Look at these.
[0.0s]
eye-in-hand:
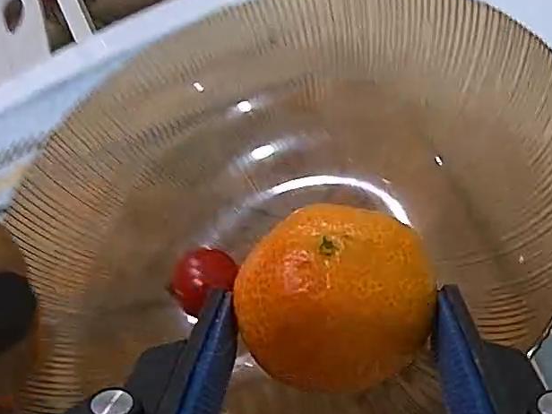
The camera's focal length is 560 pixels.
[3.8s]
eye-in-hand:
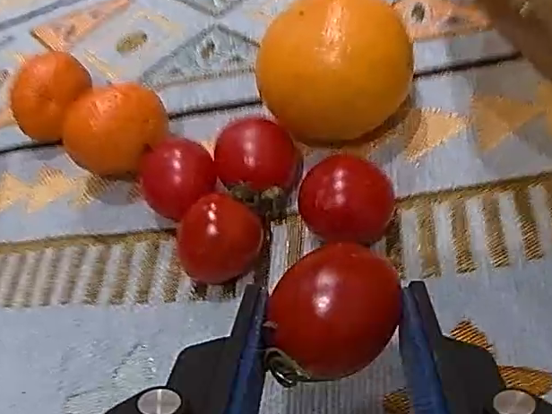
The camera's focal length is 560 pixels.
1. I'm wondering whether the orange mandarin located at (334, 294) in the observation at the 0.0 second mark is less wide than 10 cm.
yes
